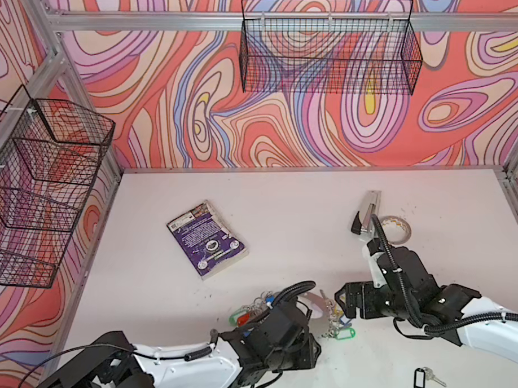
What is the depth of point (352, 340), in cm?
90.5
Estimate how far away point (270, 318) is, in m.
0.683
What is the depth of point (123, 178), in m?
1.222
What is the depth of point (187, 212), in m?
1.104
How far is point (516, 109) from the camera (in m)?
1.147
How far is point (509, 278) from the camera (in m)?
1.015
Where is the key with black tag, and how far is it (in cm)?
(421, 375), 85.6 cm
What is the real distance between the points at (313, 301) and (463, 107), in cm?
67.5
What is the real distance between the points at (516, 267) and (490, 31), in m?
0.578
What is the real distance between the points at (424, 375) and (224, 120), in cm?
81.2
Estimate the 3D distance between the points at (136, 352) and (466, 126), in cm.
105.1
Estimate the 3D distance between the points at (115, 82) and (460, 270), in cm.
98.1
